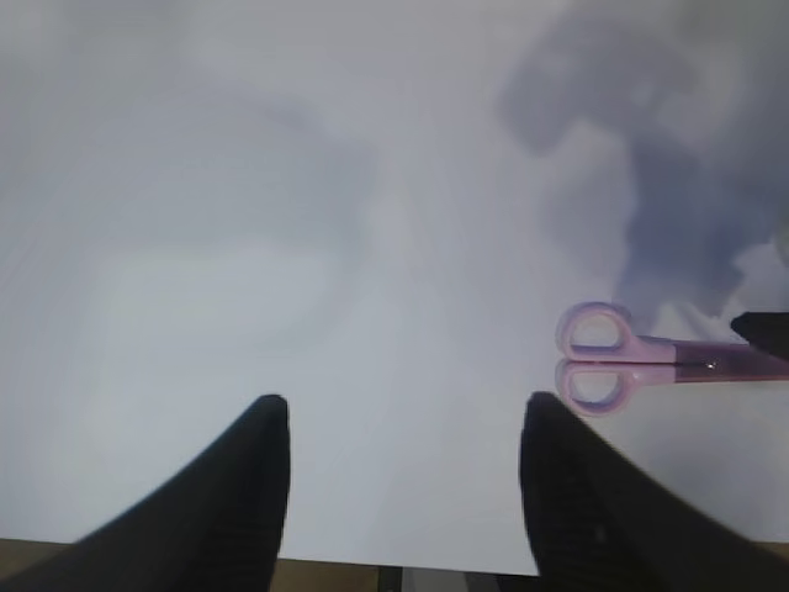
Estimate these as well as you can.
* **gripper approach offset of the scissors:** 16.6 centimeters.
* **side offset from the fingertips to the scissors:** 11.6 centimeters right.
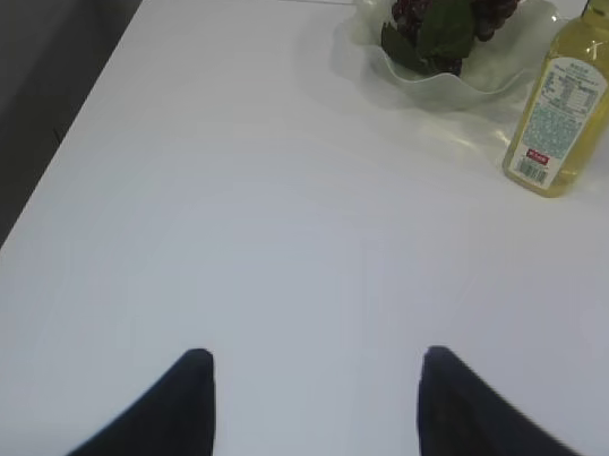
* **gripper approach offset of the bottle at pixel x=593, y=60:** 30.2 centimeters.
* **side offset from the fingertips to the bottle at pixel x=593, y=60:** 19.1 centimeters right.
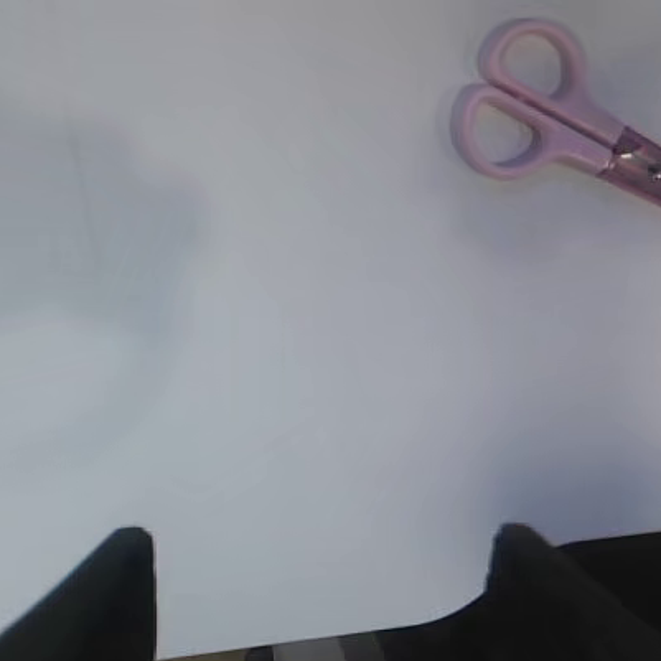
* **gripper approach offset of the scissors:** 19.2 centimeters.
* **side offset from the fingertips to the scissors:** 8.8 centimeters right.
